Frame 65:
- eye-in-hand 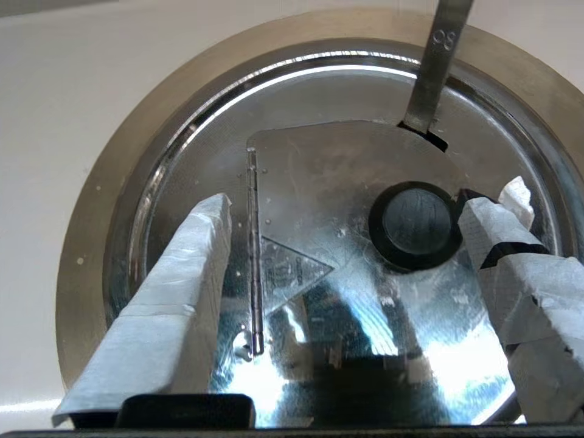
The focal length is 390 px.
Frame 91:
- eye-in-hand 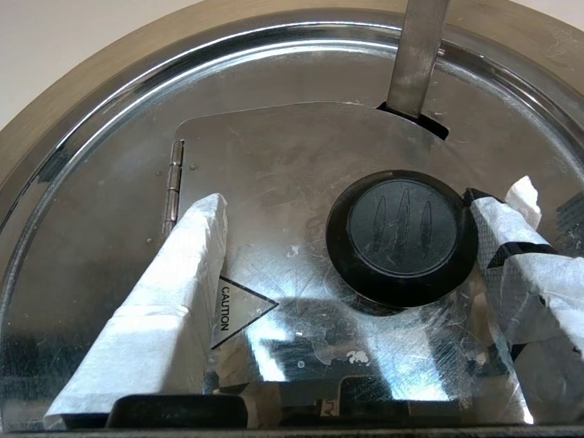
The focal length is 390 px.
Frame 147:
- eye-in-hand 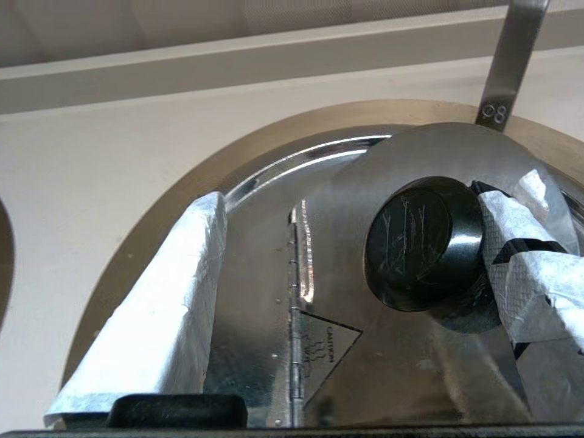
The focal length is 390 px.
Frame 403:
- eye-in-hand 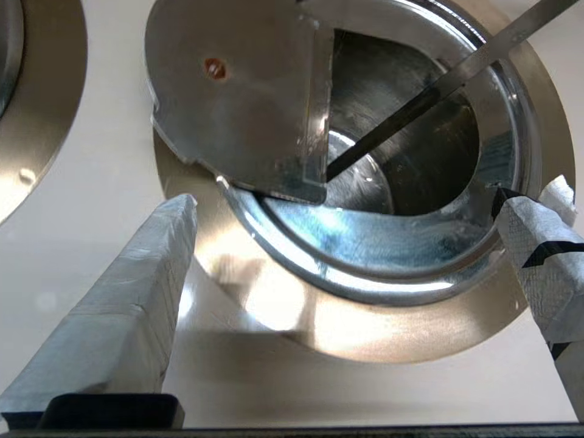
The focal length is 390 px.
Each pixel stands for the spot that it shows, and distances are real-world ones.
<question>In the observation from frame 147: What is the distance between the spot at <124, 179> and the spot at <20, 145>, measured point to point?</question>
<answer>3.8 inches</answer>
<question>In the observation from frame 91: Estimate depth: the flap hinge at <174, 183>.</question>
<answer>5.9 inches</answer>
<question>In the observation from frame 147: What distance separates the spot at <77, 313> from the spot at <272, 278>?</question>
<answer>3.9 inches</answer>
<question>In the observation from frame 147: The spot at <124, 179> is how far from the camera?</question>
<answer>9.8 inches</answer>
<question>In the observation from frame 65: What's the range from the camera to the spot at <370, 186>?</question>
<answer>7.9 inches</answer>
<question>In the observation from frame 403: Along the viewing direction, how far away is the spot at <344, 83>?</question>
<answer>10.5 inches</answer>
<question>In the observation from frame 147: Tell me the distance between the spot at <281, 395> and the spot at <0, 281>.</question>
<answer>6.6 inches</answer>
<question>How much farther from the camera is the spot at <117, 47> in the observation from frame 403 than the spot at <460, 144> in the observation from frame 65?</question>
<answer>1.3 inches</answer>
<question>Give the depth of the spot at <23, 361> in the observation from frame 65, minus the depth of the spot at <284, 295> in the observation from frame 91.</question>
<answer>3.2 inches</answer>
